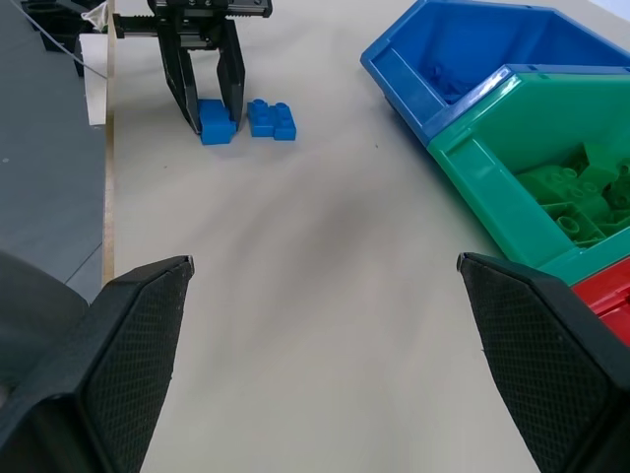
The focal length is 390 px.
the spot at 528,402/the spot at 369,235 closer to camera	The spot at 528,402
spatial distance the spot at 133,59 to the spot at 528,402	13.7 inches
direct distance the spot at 371,313–the spot at 369,235	2.1 inches
the spot at 144,178/the spot at 316,320 closer to camera	The spot at 316,320
the spot at 371,313 observed depth	7.8 inches
